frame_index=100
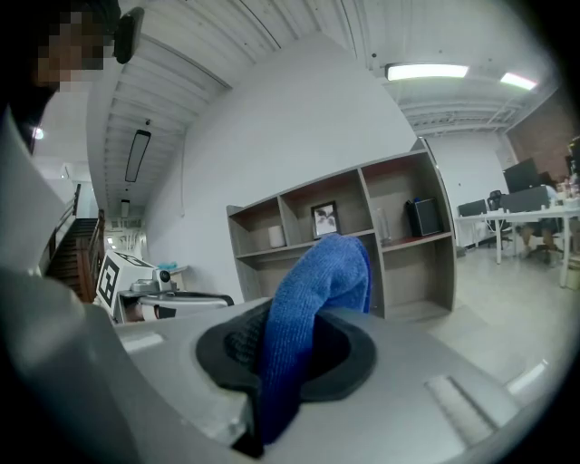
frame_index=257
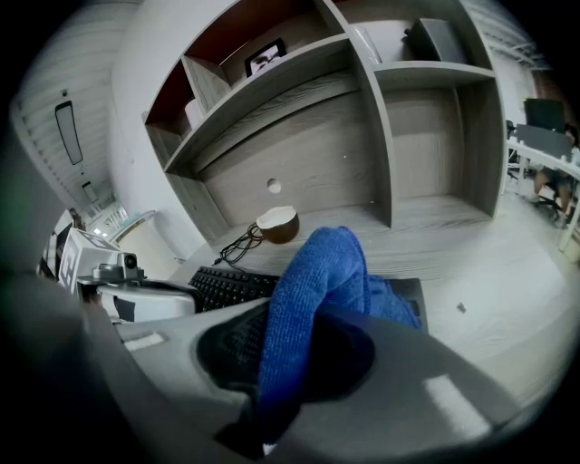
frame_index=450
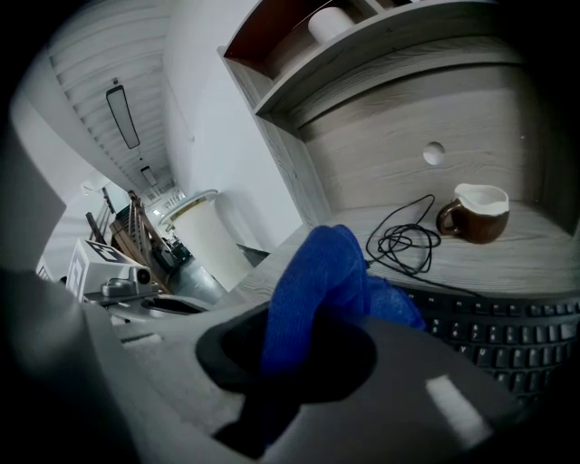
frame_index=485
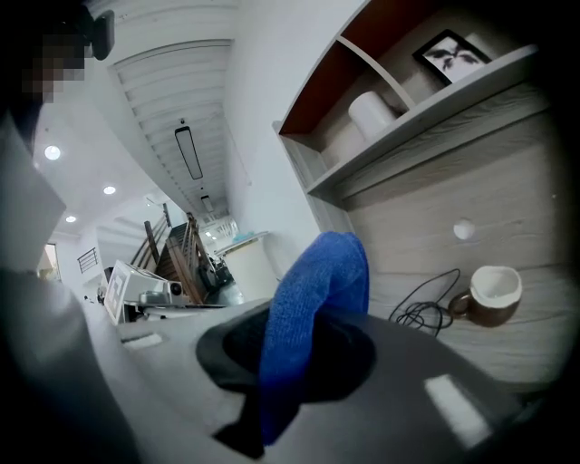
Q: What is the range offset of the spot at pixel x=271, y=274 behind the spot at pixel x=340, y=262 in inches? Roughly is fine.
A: The spot at pixel x=271, y=274 is 40 inches farther back.
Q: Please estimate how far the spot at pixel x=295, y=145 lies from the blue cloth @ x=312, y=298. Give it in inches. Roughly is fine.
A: Looks like 18 inches.
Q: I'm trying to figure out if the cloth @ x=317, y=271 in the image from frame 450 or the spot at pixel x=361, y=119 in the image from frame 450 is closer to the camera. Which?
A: The closer one is the cloth @ x=317, y=271 in the image from frame 450.
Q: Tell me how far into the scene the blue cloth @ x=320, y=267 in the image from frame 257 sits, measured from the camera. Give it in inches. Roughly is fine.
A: 3 inches, roughly.
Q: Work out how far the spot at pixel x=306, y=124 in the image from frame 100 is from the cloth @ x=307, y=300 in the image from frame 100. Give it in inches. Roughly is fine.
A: About 34 inches apart.
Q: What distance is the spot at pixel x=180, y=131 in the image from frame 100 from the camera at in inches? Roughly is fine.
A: The depth is 54 inches.
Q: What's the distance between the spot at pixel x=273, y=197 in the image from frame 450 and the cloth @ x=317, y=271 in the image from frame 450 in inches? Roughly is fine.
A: approx 27 inches
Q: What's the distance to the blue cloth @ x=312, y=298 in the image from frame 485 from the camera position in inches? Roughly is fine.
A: I'd say 3 inches.
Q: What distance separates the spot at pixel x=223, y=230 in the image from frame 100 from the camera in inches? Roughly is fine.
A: The spot at pixel x=223, y=230 in the image from frame 100 sits about 38 inches away.
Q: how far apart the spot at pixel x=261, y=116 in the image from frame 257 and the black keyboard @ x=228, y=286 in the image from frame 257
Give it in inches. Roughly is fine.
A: 16 inches or so.
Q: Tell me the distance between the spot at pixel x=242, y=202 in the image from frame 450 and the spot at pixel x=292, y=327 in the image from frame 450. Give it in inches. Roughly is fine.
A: I get 41 inches.
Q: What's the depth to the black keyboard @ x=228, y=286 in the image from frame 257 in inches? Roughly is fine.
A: 9 inches, roughly.
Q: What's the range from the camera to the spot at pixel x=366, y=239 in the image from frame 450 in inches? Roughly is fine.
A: 10 inches or so.
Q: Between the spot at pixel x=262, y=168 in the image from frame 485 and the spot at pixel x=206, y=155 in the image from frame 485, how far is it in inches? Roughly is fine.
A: Around 78 inches.
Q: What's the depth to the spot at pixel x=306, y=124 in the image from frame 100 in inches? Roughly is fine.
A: The camera is 25 inches from the spot at pixel x=306, y=124 in the image from frame 100.
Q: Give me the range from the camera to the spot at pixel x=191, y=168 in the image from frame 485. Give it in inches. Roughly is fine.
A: Roughly 70 inches from the viewpoint.
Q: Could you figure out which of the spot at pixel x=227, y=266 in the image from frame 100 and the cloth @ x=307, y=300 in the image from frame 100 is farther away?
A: The spot at pixel x=227, y=266 in the image from frame 100, it's more distant.
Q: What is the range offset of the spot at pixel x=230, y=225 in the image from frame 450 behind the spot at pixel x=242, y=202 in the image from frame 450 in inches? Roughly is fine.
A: 21 inches more distance.
